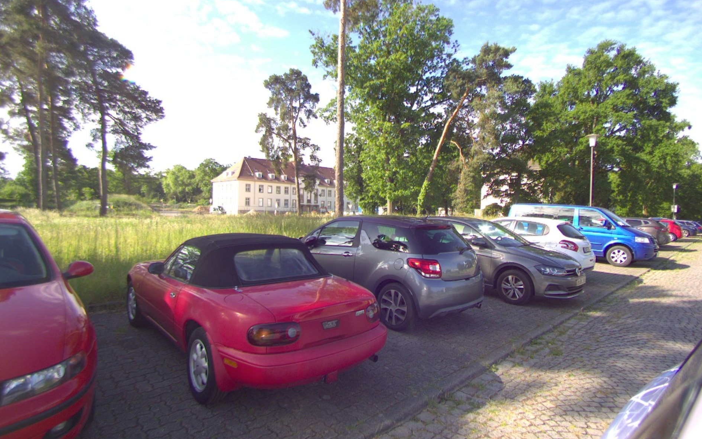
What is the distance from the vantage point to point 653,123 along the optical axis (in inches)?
2042

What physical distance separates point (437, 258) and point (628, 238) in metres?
10.7

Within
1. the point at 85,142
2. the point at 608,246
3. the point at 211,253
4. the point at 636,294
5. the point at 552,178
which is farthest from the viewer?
the point at 552,178

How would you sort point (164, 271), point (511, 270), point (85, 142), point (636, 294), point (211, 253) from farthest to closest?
point (85, 142), point (636, 294), point (511, 270), point (164, 271), point (211, 253)

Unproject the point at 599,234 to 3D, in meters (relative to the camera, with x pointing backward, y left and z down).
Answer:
(-12.66, -8.41, 0.49)

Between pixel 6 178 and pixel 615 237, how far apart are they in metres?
105

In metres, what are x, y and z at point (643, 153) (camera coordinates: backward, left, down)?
(-50.91, -39.98, -8.67)

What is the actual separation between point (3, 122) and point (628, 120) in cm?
7478

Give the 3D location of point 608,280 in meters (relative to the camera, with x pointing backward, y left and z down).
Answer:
(-9.17, -6.31, 1.43)

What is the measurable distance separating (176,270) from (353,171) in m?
68.9

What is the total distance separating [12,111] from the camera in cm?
3904

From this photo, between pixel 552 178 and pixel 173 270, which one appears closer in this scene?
pixel 173 270

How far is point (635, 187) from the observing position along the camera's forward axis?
171 feet

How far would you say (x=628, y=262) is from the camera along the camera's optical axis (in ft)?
39.6

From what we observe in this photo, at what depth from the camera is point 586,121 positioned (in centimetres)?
5709

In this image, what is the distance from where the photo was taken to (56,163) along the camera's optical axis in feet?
116

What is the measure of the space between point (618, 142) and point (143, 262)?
59.6 m

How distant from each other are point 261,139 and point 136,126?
15939 mm

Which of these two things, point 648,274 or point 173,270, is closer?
point 173,270

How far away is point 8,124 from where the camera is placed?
130 feet

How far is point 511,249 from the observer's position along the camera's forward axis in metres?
6.70

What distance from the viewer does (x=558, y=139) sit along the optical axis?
48.2 meters

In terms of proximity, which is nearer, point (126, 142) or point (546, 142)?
point (126, 142)
